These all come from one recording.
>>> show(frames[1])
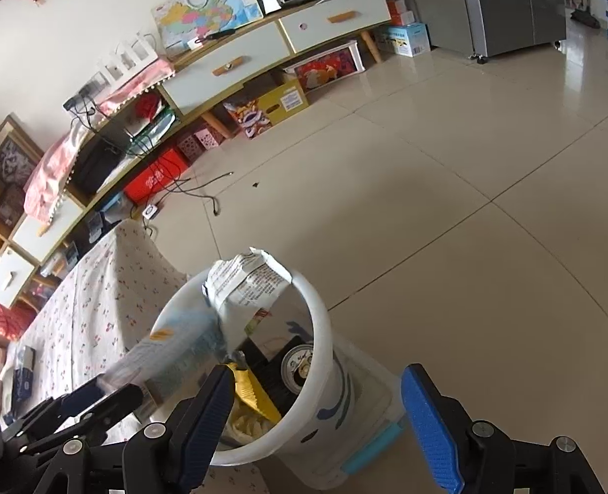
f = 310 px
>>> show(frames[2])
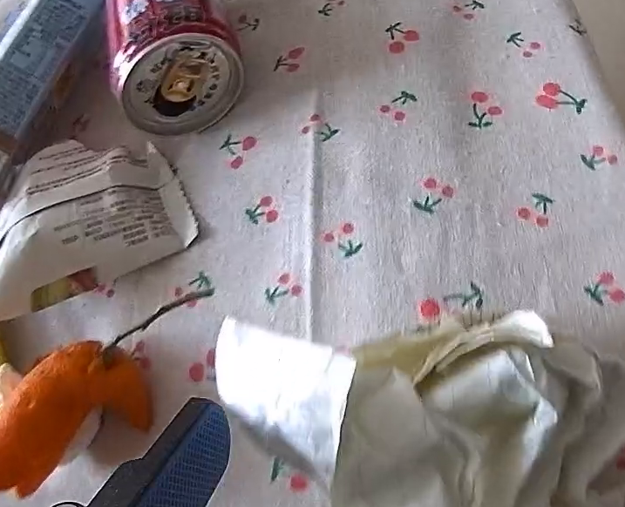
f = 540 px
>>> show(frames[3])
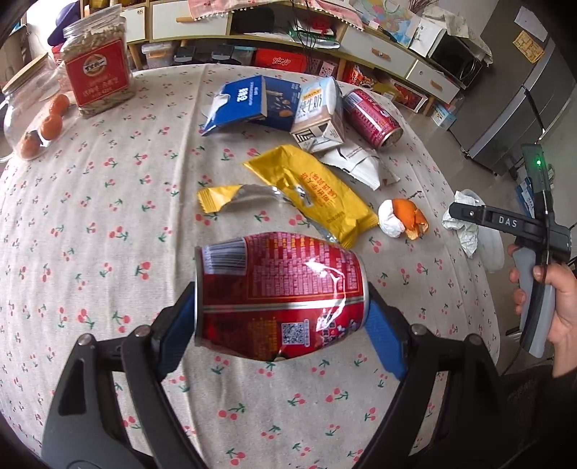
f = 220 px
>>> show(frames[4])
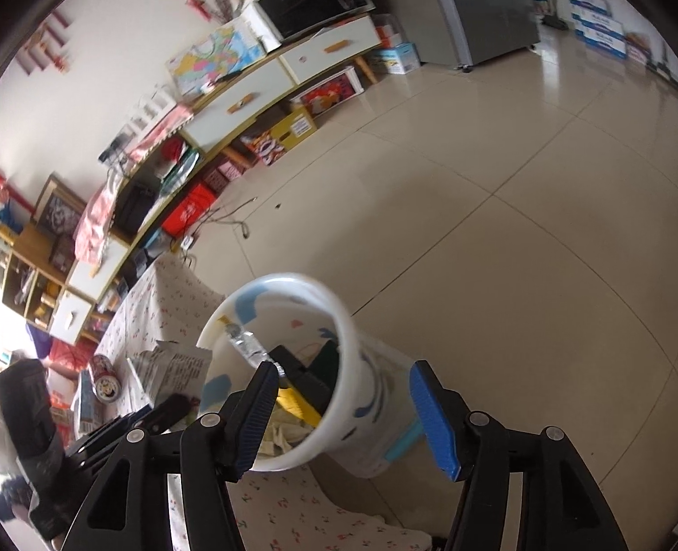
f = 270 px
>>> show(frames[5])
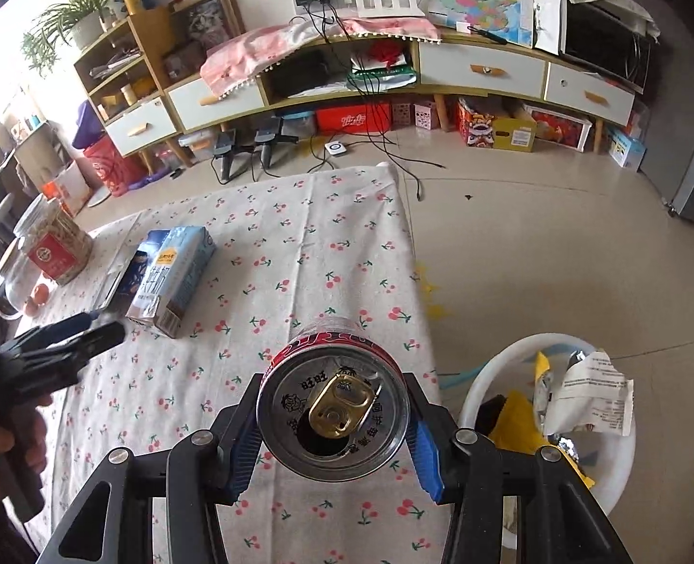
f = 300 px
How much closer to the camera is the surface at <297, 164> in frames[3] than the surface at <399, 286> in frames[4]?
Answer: 34.0 cm
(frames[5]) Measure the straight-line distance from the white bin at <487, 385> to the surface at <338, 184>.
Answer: 26.6 cm
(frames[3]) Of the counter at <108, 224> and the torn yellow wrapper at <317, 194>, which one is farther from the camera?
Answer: The torn yellow wrapper
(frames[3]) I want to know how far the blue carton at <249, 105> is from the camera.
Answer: 18.8 cm
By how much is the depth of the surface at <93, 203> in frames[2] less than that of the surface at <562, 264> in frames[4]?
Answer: 22.2 cm
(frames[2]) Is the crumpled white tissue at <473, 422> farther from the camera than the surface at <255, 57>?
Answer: No
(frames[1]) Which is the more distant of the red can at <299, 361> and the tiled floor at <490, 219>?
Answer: The tiled floor
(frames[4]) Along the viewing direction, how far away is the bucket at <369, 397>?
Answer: 25.1 cm
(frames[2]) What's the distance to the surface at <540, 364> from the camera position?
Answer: 9.6 cm
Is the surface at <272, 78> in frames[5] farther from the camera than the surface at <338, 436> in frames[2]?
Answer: Yes
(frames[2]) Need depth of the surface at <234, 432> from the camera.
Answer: 15.7 cm
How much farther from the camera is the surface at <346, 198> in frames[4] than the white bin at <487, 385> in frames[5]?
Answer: 54.8 cm
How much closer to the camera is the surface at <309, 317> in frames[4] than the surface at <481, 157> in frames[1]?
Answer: 32.9 cm
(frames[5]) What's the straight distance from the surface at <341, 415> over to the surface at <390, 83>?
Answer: 101.5 cm
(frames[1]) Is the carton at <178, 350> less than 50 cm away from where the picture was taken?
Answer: Yes
